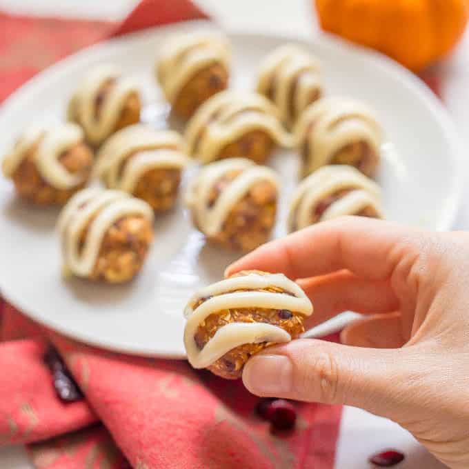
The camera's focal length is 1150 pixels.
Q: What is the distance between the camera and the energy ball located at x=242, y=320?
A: 29.7 centimetres
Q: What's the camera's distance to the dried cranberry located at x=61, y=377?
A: 37.4 centimetres
